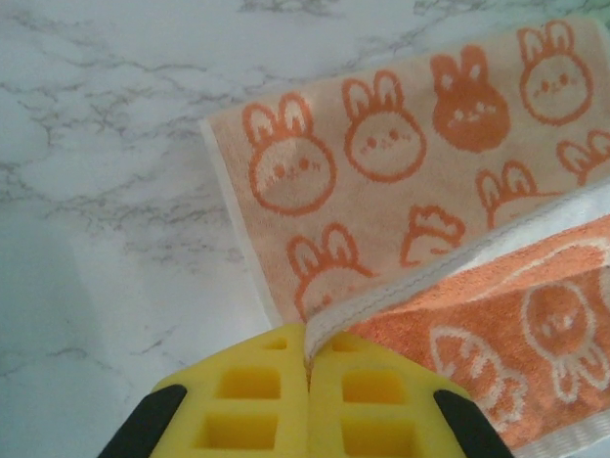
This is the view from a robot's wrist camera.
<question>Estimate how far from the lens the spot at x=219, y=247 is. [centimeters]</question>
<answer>21.3 centimeters</answer>
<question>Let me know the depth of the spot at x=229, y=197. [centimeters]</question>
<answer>21.9 centimeters</answer>
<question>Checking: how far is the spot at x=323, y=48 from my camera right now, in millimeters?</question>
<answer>246 millimeters</answer>
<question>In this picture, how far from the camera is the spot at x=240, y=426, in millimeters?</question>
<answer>60 millimeters</answer>
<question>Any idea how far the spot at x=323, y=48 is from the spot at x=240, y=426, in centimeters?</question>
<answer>23.8 centimeters</answer>
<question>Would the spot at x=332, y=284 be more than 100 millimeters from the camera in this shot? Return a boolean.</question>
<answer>true</answer>
